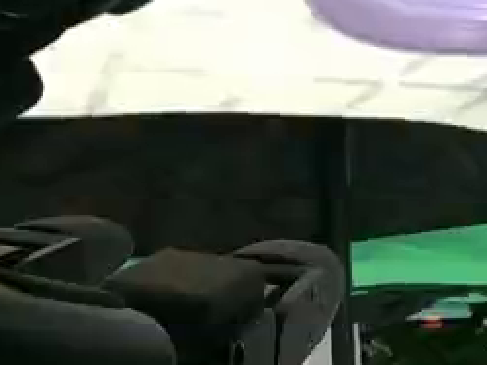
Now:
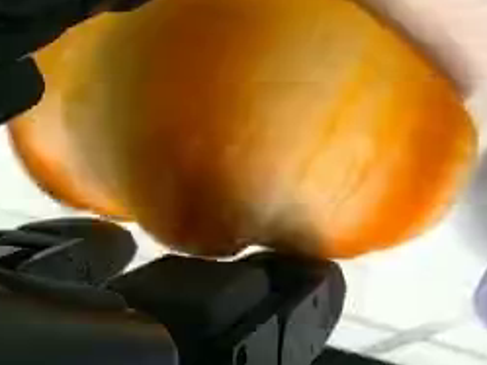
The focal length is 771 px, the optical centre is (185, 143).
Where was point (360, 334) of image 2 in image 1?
[217, 89]
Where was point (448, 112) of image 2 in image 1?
out of view
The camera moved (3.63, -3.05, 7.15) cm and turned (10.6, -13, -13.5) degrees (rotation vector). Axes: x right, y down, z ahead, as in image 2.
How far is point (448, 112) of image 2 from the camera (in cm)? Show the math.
In image 1: out of view, so can't triangulate
Depth ≈ 15.2 cm
